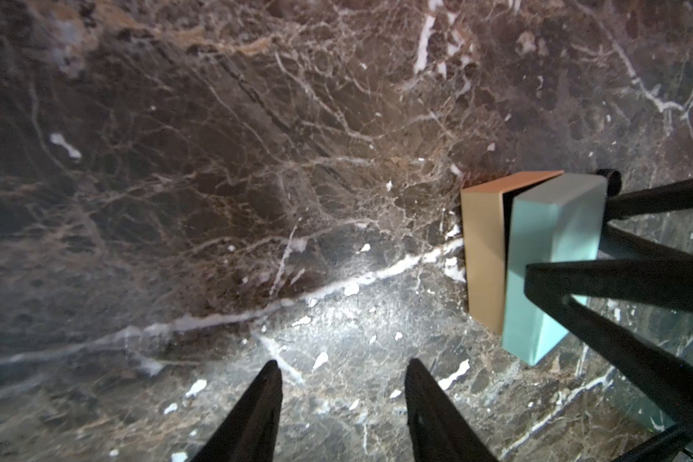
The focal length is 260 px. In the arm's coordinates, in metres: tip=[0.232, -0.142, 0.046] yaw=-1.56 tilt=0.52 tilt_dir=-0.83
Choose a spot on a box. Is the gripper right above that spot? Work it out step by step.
Box: pixel (486, 199)
Going straight down, the gripper lands at: (313, 328)
Gap right in the image ≈ 0.088 m
Gap up in the image ≈ 0.058 m
Image right, in the arm's axes = (cos(yaw), sin(yaw)) = (cos(-1.56), sin(-1.56)) = (0.011, -1.000)
Image up, in the arm's axes = (-sin(yaw), cos(yaw)) = (1.000, 0.011)
Move = gap right × image right + gap up × image up = 0.088 × (0.011, -1.000) + 0.058 × (1.000, 0.011) = (0.059, -0.087) m
Target = tip + move = (0.232, -0.142) + (0.059, -0.087) = (0.291, -0.229) m
Distance to move = √(0.059² + (-0.087)²) = 0.105 m
Lined up (within 0.02 m)? 0.105 ≥ 0.02, so no
